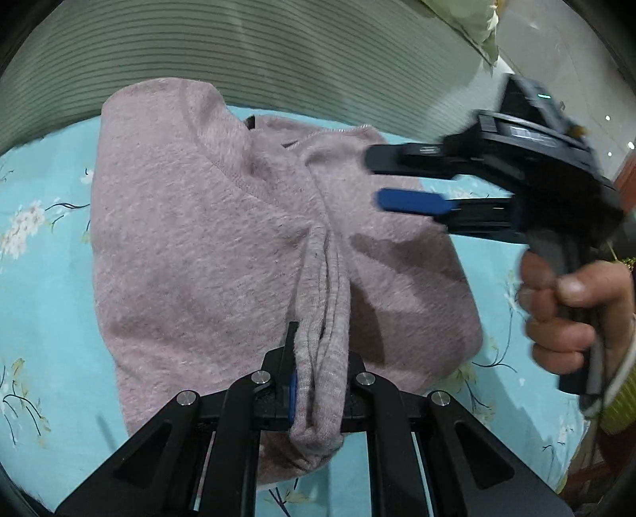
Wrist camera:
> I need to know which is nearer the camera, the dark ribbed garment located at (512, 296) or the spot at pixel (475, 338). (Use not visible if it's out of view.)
not visible
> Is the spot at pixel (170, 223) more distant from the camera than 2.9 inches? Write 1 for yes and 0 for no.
1
